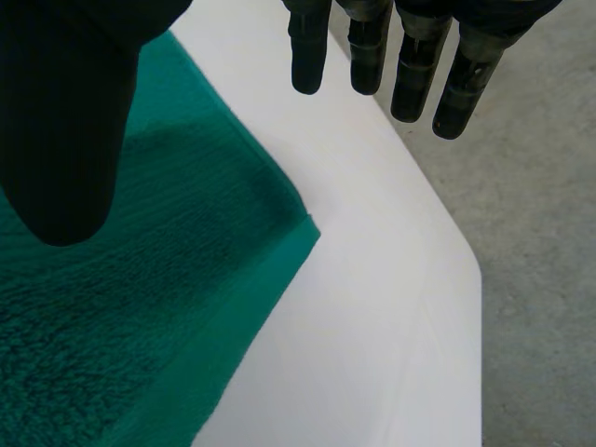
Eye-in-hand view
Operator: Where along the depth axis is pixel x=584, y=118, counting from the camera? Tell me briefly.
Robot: Pixel x=584, y=118 sits 0.483 m from the camera.
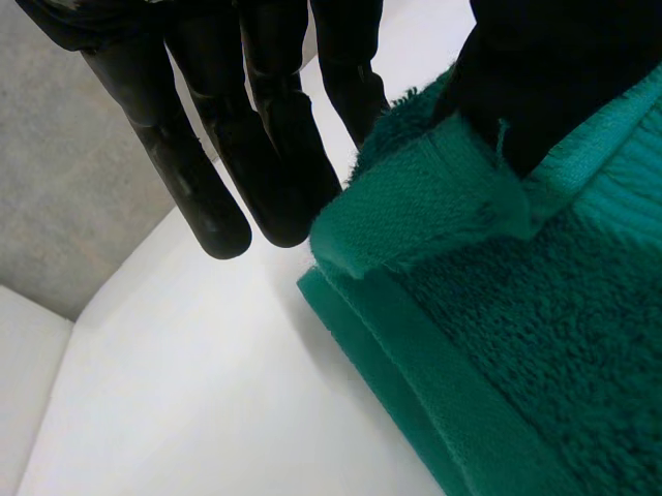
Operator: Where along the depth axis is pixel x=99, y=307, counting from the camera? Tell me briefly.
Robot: Pixel x=99, y=307 sits 0.507 m from the camera.
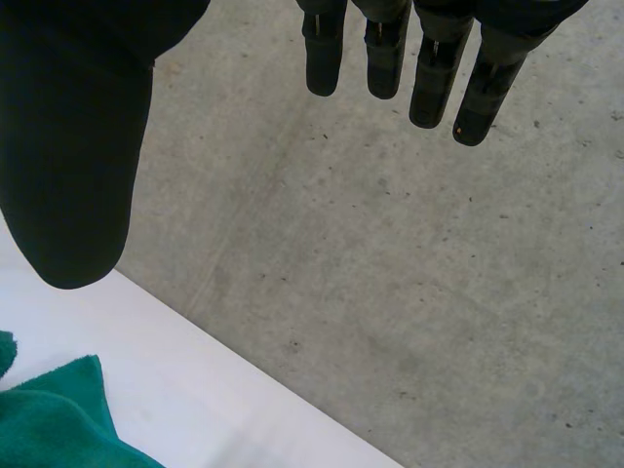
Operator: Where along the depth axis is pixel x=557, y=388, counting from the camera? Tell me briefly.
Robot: Pixel x=557, y=388 sits 0.593 m from the camera.
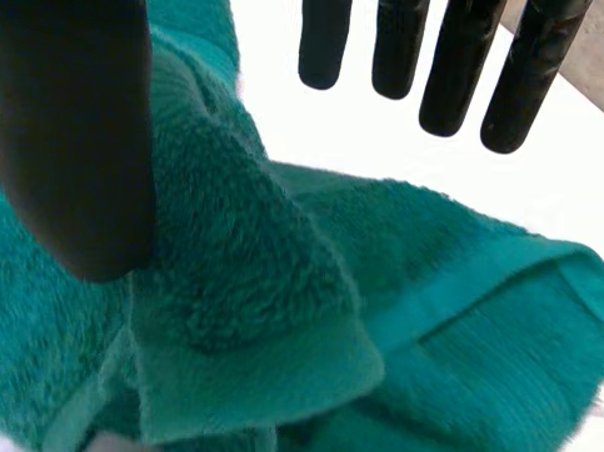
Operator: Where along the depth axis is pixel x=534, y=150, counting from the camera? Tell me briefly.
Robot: Pixel x=534, y=150 sits 0.469 m from the camera.
